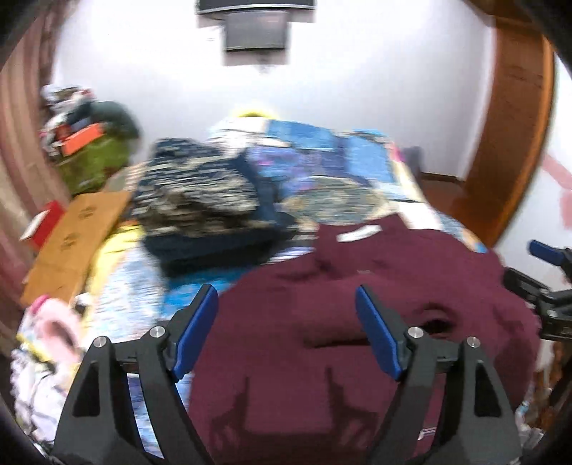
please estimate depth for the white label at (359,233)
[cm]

37.5 cm.

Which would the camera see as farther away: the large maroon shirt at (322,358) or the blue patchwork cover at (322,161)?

The blue patchwork cover.

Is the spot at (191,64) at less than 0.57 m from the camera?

No.

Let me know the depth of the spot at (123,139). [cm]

120.6 cm.

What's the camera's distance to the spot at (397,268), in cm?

30.0 cm.

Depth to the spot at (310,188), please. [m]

0.474 m.

